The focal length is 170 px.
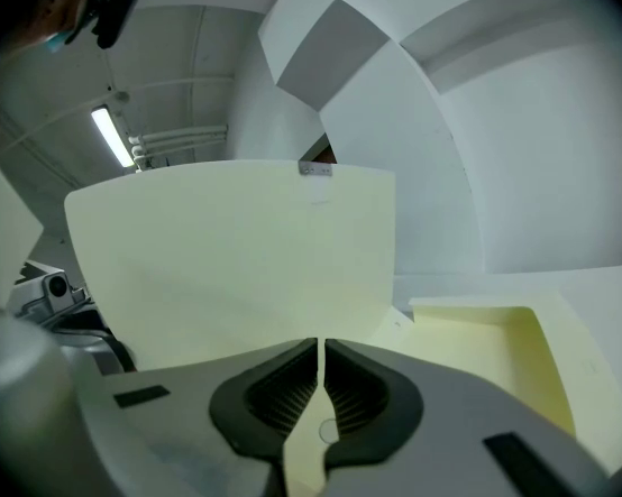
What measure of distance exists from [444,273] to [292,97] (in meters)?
1.120

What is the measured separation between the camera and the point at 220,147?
241.2 cm

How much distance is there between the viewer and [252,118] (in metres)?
1.251

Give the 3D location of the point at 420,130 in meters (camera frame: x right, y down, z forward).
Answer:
(0.280, -0.312, 0.341)

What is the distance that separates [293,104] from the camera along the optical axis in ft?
2.601

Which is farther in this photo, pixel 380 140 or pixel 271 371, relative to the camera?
pixel 380 140

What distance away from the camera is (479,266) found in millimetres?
316

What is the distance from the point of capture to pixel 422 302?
0.781 feet

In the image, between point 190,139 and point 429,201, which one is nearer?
point 429,201

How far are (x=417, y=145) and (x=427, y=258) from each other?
325 mm

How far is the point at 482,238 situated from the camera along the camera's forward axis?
0.300 m

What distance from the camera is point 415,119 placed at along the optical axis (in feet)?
1.110

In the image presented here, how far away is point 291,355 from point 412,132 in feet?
1.777

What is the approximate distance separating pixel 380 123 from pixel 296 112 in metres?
0.594

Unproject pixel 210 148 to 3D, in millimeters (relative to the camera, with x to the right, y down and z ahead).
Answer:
(-1758, -1723, 2498)

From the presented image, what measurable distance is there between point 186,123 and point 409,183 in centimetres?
290.2

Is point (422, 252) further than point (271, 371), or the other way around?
point (422, 252)

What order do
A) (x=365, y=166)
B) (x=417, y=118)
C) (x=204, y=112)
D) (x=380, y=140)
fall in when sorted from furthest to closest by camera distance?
(x=204, y=112) → (x=365, y=166) → (x=380, y=140) → (x=417, y=118)

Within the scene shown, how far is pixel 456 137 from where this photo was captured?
296 mm

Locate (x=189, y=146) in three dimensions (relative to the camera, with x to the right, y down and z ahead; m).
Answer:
(-1.724, -1.426, 1.920)

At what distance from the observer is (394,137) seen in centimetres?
40.6

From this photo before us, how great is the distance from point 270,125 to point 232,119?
3.609 ft

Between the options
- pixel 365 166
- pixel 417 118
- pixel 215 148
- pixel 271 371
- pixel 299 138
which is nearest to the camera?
pixel 271 371
